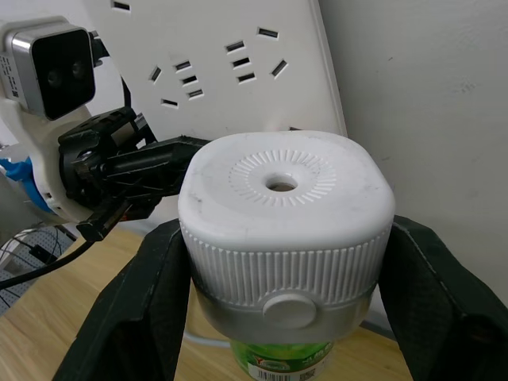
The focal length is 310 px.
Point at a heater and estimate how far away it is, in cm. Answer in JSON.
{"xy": [286, 205], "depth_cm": 7.4}
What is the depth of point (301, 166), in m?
0.091
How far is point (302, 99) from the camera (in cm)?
11.9
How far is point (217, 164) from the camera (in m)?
0.091
